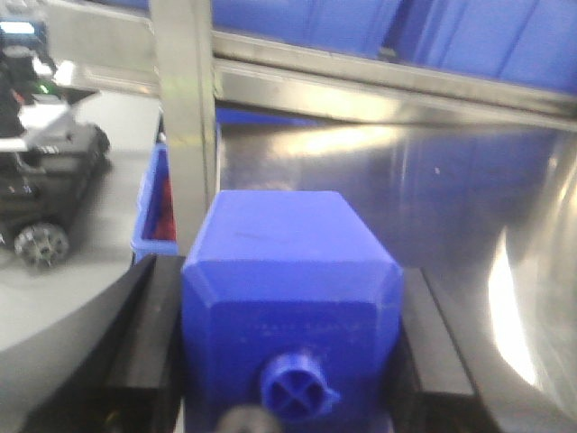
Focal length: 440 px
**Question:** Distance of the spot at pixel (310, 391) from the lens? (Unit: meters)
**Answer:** 0.083 m

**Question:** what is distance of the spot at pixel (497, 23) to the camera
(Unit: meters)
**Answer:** 0.631 m

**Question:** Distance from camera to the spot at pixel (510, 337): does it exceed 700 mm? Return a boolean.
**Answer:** False

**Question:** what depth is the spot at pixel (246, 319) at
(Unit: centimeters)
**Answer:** 7.9 cm

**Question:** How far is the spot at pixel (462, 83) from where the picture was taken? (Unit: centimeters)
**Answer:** 65.2 cm

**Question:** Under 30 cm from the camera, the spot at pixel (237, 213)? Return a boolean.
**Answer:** True

